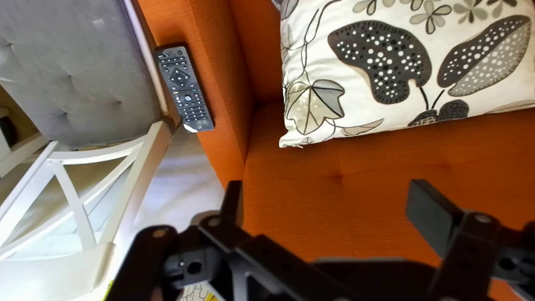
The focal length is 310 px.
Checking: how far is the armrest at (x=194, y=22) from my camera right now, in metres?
The depth is 0.470 m.
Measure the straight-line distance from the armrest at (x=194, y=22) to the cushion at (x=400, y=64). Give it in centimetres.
I get 31.9 cm.
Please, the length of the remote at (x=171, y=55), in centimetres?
Maybe 15.8 cm.
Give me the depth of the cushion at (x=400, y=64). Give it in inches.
Close to 18.1 in.
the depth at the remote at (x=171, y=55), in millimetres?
That's 471 mm.
